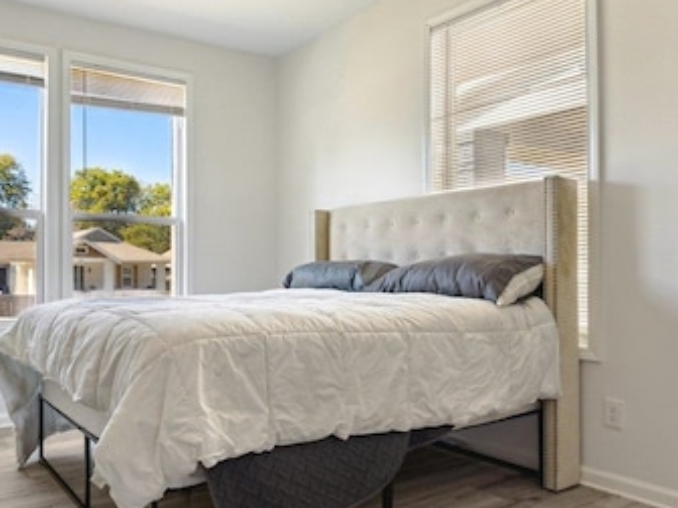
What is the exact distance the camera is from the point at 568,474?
283 centimetres

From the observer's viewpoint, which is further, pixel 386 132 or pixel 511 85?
pixel 386 132

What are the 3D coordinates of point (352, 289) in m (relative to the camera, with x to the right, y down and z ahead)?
(0.05, 0.20, 3.32)

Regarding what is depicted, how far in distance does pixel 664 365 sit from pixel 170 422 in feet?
6.98

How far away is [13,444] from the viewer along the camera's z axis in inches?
118

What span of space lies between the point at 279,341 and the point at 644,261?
175 centimetres

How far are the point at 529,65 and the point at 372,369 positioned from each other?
6.55ft

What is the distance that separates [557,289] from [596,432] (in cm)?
68

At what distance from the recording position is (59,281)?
3.60 m

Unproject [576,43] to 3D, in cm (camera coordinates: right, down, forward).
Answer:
(107, -99, 307)

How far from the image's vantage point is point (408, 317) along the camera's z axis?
2260 mm

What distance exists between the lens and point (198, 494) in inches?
97.0

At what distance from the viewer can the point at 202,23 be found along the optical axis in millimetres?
4061

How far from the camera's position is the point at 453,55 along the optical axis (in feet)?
11.9

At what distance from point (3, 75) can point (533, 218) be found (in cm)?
323

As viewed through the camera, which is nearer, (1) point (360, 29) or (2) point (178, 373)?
(2) point (178, 373)

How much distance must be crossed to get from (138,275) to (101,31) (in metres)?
1.72

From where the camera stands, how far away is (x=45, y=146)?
3598 mm

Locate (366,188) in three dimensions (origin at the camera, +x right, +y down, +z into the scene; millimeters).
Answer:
(149, -436, 4062)

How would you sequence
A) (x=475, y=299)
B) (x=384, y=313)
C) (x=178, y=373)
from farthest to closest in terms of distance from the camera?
(x=475, y=299) > (x=384, y=313) > (x=178, y=373)

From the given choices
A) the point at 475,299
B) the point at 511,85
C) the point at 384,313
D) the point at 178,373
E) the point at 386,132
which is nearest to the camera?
the point at 178,373

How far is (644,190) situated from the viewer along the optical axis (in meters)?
2.81

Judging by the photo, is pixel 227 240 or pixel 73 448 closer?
pixel 73 448
